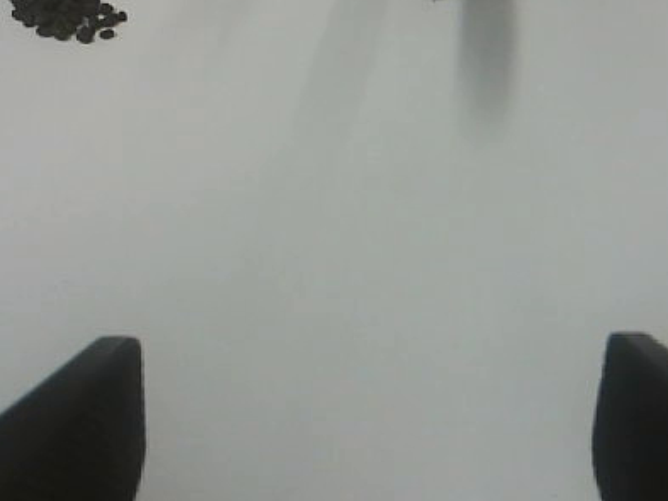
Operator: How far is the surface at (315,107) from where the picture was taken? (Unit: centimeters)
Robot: Roughly 46.5 cm.
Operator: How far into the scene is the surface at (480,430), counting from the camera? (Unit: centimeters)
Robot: Depth: 36.0 cm.
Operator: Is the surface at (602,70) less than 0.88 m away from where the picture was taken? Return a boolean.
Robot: true
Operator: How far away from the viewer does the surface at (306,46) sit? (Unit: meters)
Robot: I'd estimate 0.493 m.
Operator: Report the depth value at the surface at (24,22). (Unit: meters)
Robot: It's 0.516 m away.
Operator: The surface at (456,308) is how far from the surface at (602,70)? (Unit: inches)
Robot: About 7.0 in, straight-line.
